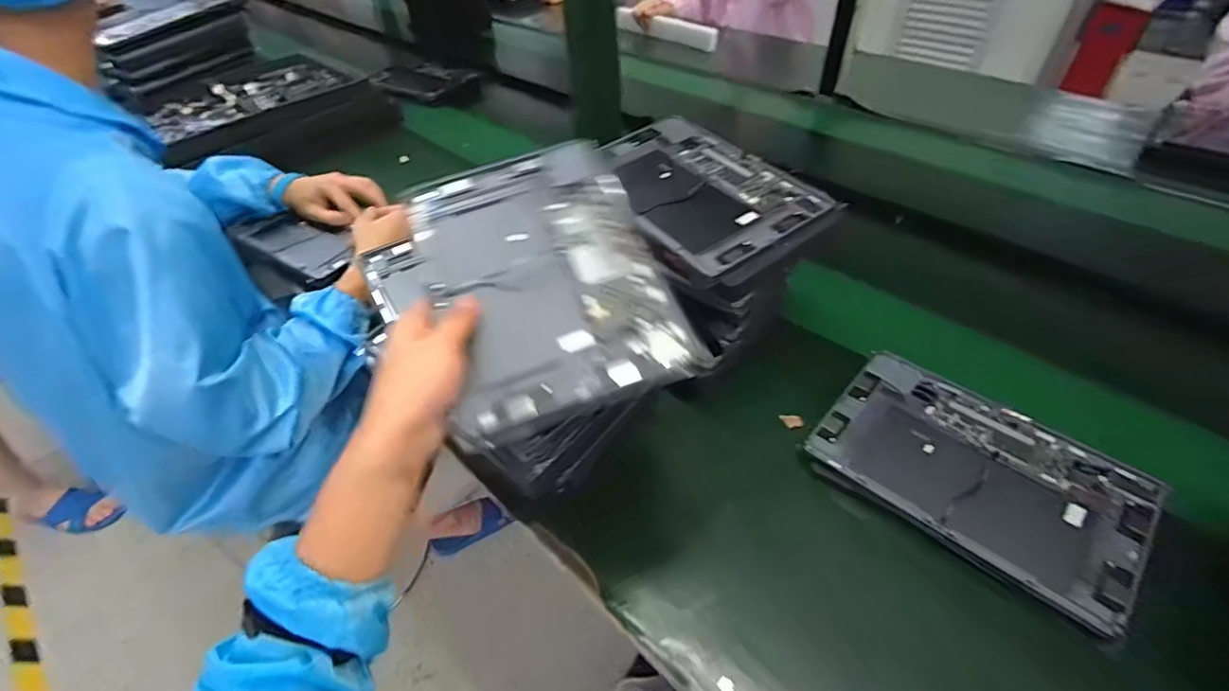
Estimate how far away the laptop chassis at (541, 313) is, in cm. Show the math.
Opposite edges: (458, 173), (584, 412)
Real span ≈ 21.3 cm
Span in the image = sqrt((584 - 458)^2 + (412 - 173)^2) = 270 px
Focal length ≈ 550 px
Depth = focal length * real span / span in the image = 550 * 21.3 / 270 = 43.4 cm
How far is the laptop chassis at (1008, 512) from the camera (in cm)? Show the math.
Opposite edges: (842, 392), (1146, 569)
Real span ≈ 31.8 cm
Span in the image = sqrt((1146 - 842)^2 + (569 - 392)^2) = 352 px
Depth = focal length * real span / span in the image = 550 * 31.8 / 352 = 49.7 cm
